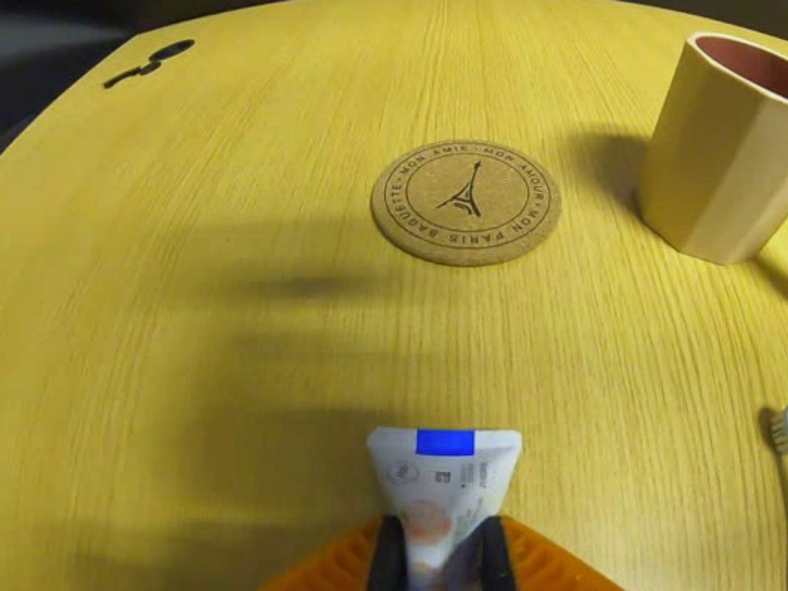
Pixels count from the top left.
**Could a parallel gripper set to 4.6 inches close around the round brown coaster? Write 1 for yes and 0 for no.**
1

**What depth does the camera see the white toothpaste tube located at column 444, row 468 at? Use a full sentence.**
From the viewpoint of this photo, the white toothpaste tube located at column 444, row 468 is 5.0 inches away.

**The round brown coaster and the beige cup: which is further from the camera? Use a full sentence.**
In terms of distance to the camera, between the round brown coaster and the beige cup the larger belongs to the round brown coaster.

